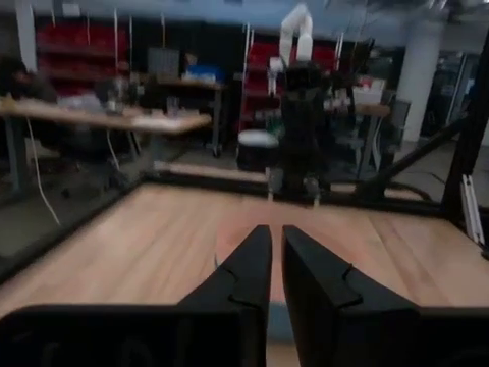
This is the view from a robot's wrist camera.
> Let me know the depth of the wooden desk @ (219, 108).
3.871m
